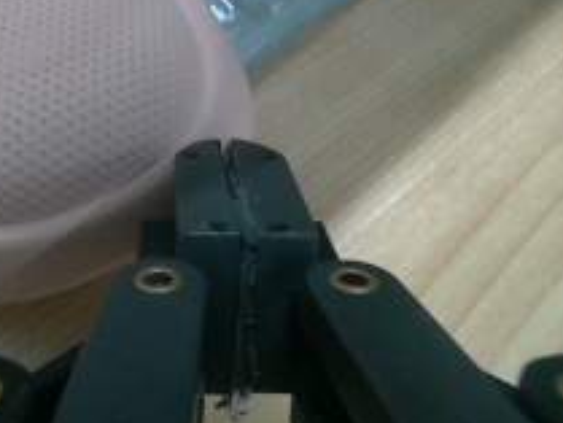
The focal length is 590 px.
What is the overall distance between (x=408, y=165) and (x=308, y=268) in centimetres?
8.0

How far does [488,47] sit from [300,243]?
0.119 m

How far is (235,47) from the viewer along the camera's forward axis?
0.503 ft

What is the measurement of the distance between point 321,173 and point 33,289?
0.077 metres

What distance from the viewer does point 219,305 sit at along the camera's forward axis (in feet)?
0.271

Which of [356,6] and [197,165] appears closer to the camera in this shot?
[197,165]

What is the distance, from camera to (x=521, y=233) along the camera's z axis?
155mm

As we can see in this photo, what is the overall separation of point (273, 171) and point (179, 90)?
2.3 cm

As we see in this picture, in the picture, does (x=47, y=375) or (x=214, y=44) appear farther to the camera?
(x=214, y=44)

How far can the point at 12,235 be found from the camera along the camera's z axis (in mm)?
103

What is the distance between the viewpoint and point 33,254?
0.345ft

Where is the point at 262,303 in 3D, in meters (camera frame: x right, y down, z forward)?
(-0.003, 0.013, 0.083)

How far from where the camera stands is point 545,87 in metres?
0.174

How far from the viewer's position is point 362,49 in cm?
16.7

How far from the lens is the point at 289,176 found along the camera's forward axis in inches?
3.81

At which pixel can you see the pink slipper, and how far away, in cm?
[6, 79], 10.6 cm

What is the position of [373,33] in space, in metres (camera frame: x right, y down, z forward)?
(0.025, -0.050, 0.170)

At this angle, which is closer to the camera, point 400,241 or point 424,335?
point 424,335
